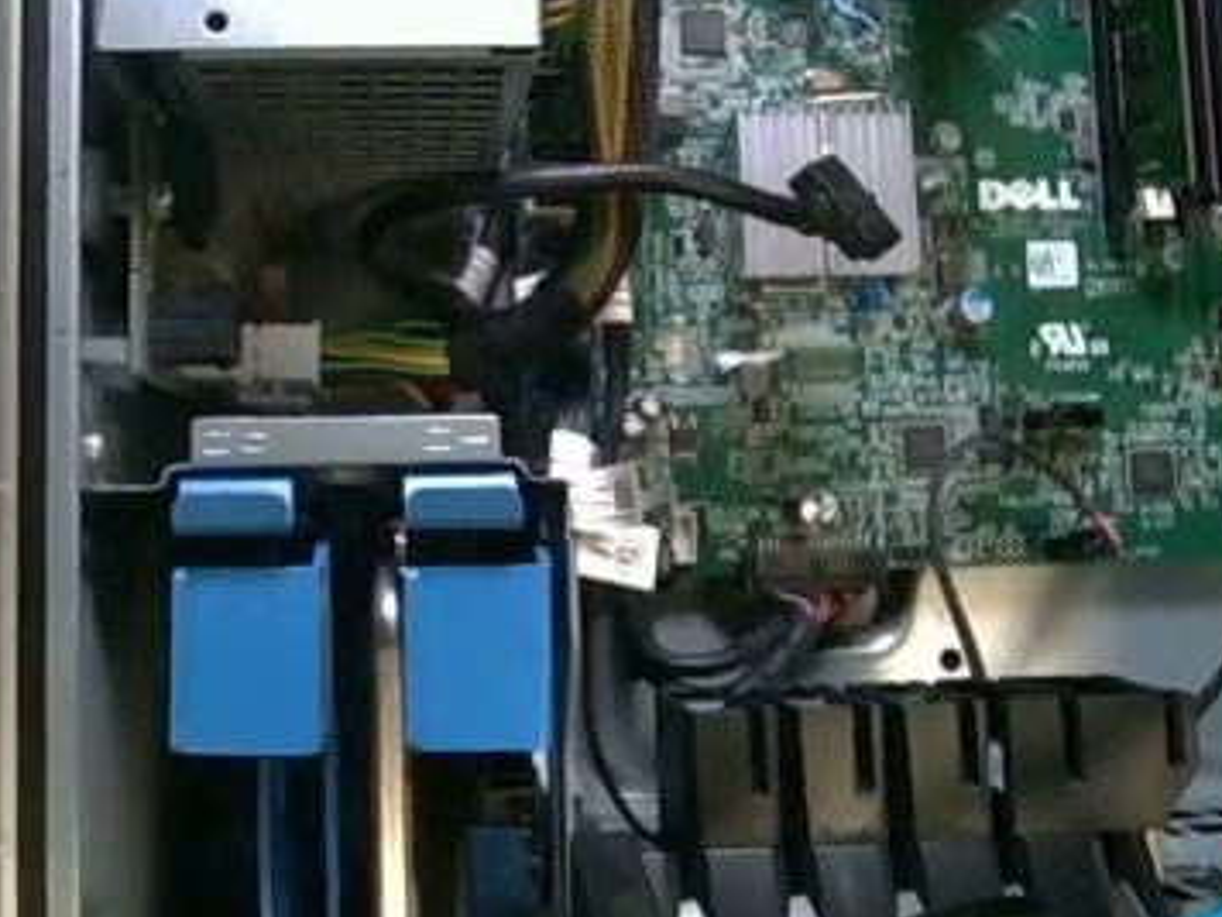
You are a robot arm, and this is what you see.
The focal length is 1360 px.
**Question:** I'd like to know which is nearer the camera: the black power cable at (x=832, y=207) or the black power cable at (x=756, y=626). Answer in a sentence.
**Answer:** It looks like the black power cable at (x=832, y=207) is nearer.

